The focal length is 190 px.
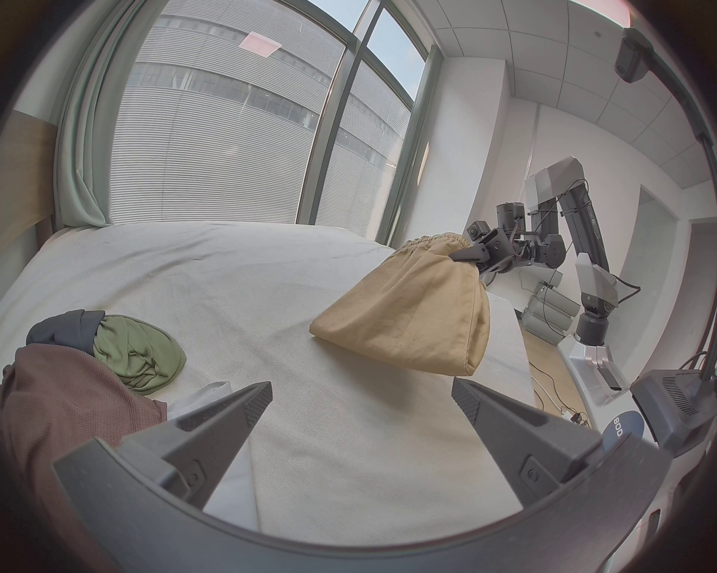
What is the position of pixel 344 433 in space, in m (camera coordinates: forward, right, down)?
(0.187, -0.015, 0.168)

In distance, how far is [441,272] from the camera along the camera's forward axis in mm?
238

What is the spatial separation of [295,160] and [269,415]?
154.0 centimetres

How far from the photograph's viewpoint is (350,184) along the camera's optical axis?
1.640 m

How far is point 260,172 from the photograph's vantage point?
108.2 centimetres

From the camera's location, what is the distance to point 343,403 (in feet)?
0.738

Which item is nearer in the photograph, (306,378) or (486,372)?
(306,378)

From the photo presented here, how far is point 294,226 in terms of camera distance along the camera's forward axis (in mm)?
1242

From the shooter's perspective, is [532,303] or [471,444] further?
[532,303]

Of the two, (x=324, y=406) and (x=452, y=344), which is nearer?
(x=452, y=344)

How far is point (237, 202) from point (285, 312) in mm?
1111

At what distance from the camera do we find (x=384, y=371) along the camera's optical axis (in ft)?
0.965

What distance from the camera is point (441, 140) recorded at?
1.709 meters

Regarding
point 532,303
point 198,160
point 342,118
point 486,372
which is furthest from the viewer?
point 532,303

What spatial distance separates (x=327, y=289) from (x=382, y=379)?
11.32 inches

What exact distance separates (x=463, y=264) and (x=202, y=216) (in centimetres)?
131.9

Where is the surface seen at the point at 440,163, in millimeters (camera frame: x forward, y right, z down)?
(1794, 891, -1339)

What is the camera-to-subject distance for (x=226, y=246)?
1.937 feet

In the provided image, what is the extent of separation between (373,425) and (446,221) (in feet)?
6.946

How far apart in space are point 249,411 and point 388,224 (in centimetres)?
218.9

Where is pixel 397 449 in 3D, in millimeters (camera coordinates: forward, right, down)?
(180, 45, 189)

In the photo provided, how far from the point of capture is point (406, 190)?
77.01 inches

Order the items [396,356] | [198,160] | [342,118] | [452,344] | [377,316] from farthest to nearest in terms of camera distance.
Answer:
[342,118]
[198,160]
[377,316]
[396,356]
[452,344]
